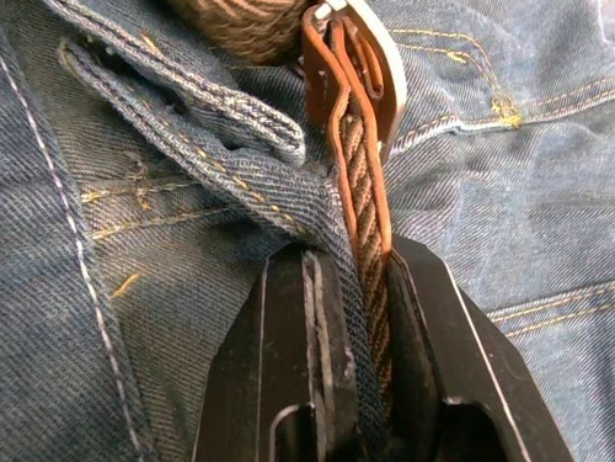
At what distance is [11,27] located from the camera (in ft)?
0.325

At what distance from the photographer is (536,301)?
0.421 feet

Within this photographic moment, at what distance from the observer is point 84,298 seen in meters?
0.085

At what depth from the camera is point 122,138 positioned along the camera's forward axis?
10.2cm

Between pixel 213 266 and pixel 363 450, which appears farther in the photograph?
pixel 213 266

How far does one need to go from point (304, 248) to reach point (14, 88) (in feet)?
0.221

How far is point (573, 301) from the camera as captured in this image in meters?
0.132

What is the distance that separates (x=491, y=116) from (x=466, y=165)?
0.030 m

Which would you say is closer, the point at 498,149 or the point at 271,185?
the point at 271,185

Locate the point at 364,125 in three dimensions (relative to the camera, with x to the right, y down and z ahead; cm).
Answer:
(1.0, -1.9, 8.4)

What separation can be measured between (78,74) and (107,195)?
2.4 centimetres

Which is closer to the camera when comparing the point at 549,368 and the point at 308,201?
the point at 308,201

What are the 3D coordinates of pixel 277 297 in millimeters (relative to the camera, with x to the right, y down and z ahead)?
(-4, 10, 69)

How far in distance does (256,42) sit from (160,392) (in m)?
0.071

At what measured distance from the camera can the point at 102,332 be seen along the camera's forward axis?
0.084m

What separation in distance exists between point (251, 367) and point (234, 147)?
0.044 m

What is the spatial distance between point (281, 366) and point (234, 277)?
43 mm

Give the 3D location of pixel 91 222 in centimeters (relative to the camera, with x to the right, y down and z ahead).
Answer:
(-4.1, -0.2, 9.1)

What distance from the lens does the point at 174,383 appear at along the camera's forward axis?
8.7 cm

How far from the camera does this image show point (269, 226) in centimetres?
8.4

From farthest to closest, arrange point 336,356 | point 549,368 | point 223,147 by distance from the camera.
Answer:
point 549,368, point 223,147, point 336,356

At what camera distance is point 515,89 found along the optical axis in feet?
0.558

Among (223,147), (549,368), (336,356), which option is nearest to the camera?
(336,356)
